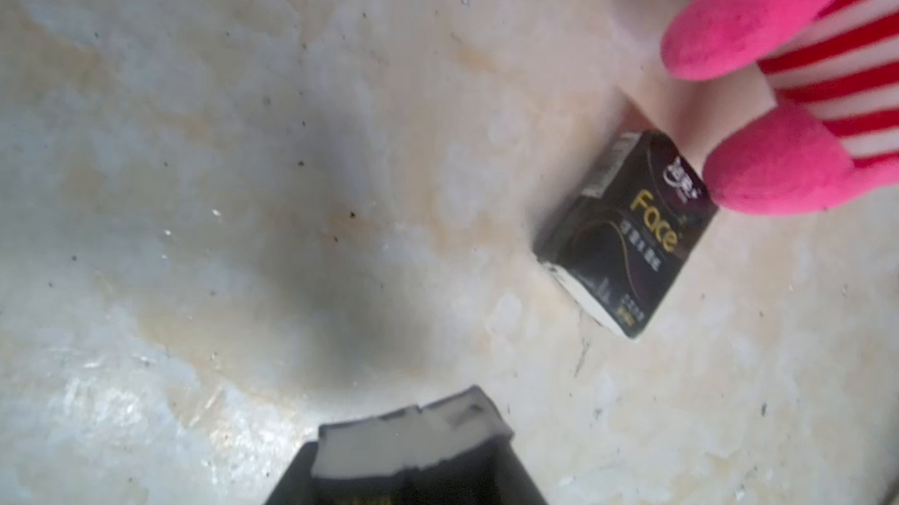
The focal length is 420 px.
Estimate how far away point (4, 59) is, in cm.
11.0
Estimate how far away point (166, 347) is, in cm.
13.0
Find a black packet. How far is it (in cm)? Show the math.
Position in the image: (618, 245)
Edge pixels: (581, 189), (682, 266)
Size in the image = sqrt((682 - 581)**2 + (266 - 189)**2) = 127 px
Actual size ~ 4.7 cm
Depth = focal length * actual size / size in the image = 420 * 4.7 / 127 = 15.5 cm
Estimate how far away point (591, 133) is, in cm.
16.9
